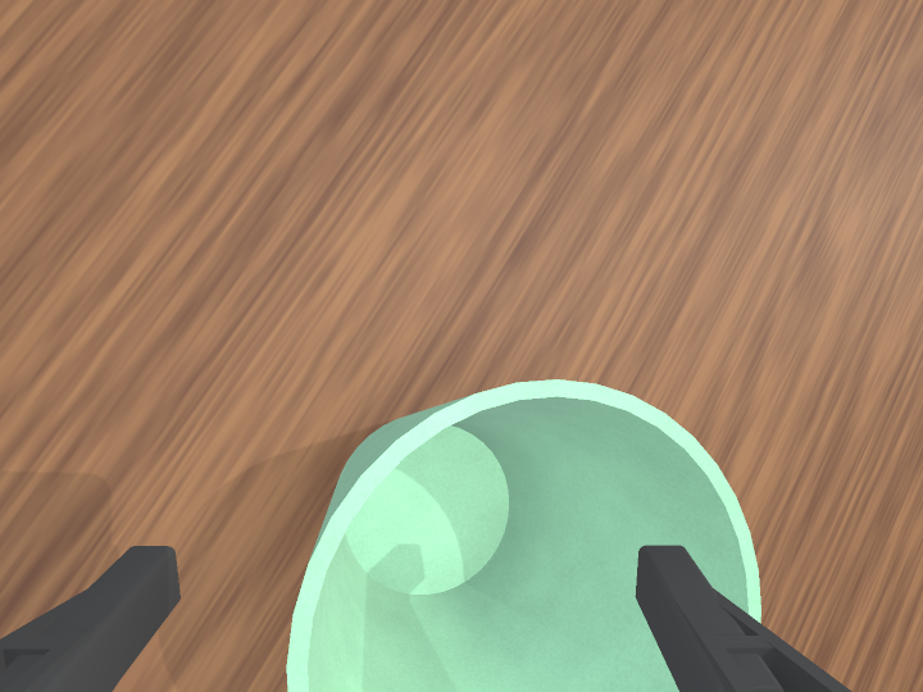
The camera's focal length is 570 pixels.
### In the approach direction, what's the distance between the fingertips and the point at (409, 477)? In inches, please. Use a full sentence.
Along where the gripper points, the separation between its tips and the point at (409, 477) is 3.0 in.

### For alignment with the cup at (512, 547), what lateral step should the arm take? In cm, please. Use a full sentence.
Centering the tool tip on the cup at (512, 547) calls for a sideways translation of 2.6 cm right.

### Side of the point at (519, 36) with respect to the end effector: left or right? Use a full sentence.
In this image, the point at (519, 36) sits on the gripper's right.

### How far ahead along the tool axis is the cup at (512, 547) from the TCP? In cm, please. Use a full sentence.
The remaining forward travel before the fingers are even with the cup at (512, 547) is 7.2 cm.

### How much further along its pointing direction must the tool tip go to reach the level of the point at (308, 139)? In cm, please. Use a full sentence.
The along-axis distance from the fingertips to the point at (308, 139) works out to 9.7 cm.

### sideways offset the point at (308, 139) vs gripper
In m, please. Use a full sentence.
Centering the tool tip on the point at (308, 139) calls for a sideways translation of 0.039 m left.

